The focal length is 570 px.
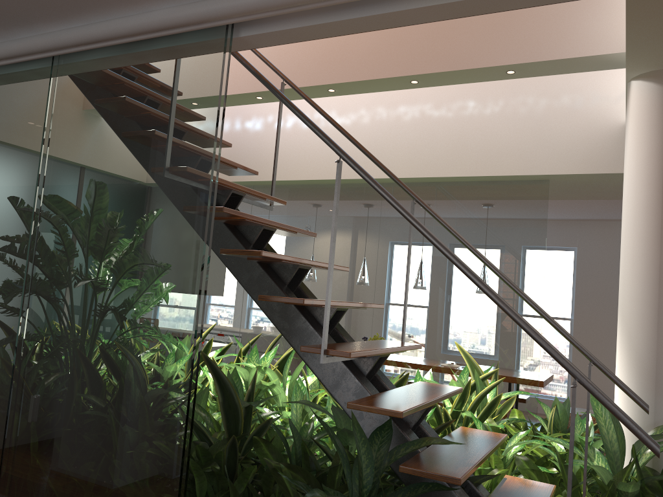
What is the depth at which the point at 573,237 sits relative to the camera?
8.02 metres

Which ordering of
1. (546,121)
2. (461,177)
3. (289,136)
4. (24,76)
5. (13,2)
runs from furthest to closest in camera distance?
(289,136), (461,177), (546,121), (24,76), (13,2)

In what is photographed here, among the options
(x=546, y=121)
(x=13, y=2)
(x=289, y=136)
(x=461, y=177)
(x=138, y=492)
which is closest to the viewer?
(x=138, y=492)

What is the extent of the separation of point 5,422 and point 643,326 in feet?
9.20

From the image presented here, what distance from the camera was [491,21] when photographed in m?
3.21

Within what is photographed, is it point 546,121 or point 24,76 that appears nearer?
point 24,76

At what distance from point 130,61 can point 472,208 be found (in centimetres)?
259

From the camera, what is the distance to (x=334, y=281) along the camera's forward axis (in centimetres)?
449

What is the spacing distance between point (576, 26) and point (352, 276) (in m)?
2.28

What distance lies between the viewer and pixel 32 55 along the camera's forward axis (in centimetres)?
246

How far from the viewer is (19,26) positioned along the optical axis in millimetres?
2326

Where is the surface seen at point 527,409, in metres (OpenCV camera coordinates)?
(1.22, 1.00, 3.56)

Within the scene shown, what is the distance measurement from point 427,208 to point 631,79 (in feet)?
4.12

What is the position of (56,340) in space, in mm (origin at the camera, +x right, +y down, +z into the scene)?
(-1075, 360, 2241)

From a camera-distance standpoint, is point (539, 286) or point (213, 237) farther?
point (539, 286)

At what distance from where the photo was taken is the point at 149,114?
2.15 m

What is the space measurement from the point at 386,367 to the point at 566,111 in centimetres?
214

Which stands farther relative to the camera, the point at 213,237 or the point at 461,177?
the point at 461,177

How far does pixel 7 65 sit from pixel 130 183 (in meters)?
1.02

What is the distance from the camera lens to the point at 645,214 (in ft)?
8.89

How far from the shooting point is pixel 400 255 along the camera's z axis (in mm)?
4266

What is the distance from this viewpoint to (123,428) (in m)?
2.03

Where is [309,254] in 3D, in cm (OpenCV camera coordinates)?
(-18, 5, 462)
